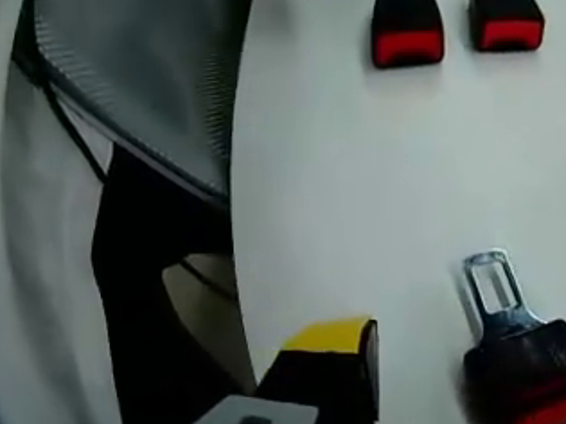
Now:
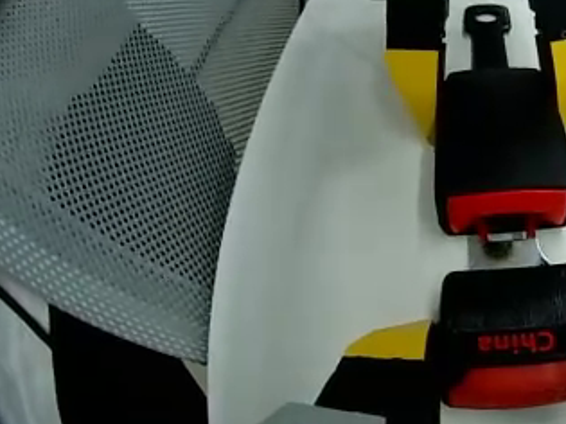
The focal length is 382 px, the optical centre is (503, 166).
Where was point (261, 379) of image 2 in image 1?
[271, 172]
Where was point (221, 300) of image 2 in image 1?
[236, 140]
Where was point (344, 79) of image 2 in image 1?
[296, 16]
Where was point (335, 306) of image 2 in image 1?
[317, 117]
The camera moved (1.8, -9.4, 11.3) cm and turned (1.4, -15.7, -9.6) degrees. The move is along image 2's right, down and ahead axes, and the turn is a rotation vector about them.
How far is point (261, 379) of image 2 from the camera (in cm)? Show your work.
Same point in image 1: (271, 172)
Lens distortion: too large to triangulate
Depth ≈ 11.1 cm
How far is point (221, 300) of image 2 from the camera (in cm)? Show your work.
Same point in image 1: (236, 140)
Lens distortion: too large to triangulate
Depth ≈ 12.7 cm
